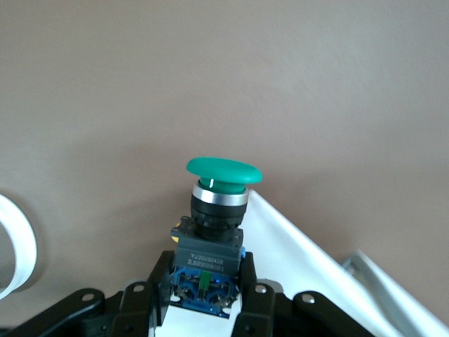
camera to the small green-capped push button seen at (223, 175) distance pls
Estimated at 0.130 metres.
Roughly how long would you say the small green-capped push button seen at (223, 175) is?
Best guess, 0.037 metres.
